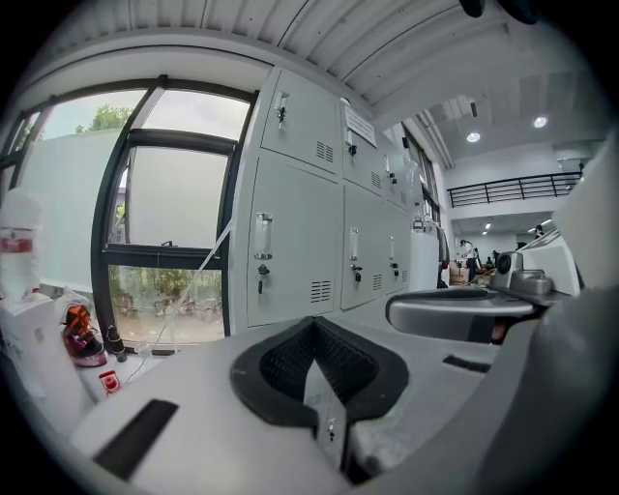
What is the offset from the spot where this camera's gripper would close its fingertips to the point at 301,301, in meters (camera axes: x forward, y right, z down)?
(0.269, -0.034, 0.094)

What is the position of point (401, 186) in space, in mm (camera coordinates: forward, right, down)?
(749, 538, -359)

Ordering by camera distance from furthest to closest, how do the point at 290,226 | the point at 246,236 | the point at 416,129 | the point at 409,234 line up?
the point at 416,129 > the point at 409,234 > the point at 290,226 > the point at 246,236

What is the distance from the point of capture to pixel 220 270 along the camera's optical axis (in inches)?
32.97

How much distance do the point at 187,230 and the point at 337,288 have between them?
39.85 inches

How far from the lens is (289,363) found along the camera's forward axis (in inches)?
2.66

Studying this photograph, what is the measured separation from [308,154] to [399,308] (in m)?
0.457

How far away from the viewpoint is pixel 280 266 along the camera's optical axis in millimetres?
350

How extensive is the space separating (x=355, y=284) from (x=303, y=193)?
0.348 meters

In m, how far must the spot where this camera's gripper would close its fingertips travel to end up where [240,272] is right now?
0.251

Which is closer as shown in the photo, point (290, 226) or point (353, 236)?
point (290, 226)

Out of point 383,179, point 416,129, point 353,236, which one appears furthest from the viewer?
point 416,129

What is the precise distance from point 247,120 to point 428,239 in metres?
1.640

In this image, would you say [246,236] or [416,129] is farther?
[416,129]

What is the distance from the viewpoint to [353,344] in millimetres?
62

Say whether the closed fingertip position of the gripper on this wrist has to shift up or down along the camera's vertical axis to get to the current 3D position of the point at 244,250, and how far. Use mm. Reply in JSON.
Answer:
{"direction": "up", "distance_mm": 44}

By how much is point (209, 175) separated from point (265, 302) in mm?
1038

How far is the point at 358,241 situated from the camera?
50.5 cm

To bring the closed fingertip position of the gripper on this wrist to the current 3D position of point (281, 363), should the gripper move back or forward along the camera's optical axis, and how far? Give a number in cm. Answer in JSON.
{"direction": "back", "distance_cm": 4.7}

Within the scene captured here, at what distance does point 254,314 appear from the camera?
0.312m

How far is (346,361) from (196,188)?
1.206m

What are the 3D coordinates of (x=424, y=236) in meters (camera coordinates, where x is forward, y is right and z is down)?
(0.796, 0.722, -0.065)

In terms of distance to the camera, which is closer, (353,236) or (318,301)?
(318,301)

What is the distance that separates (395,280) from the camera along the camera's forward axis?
660 millimetres

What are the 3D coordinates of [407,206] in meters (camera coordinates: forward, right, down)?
(0.776, 0.587, -0.245)

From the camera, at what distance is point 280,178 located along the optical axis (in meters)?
0.355

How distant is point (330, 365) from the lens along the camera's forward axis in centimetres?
7.6
